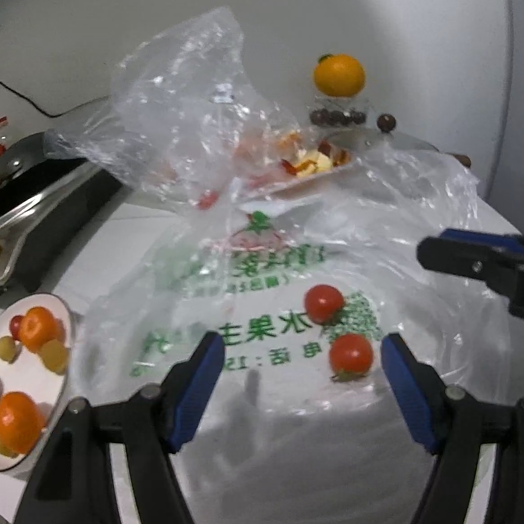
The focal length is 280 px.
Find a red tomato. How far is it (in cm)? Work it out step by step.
Location: (323, 300)
Edge pixels: (309, 318), (334, 287)
Apparent size = √((334 - 309)² + (318 - 287)²) = 40 px
Actual size ≈ 2.8 cm
Depth = focal length · actual size / apparent size = 280 · 2.8 / 40 = 19.6 cm
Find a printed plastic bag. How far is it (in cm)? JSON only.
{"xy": [300, 464], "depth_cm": 12.0}
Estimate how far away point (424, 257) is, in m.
0.139
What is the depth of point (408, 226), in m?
0.214
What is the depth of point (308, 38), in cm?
43.9
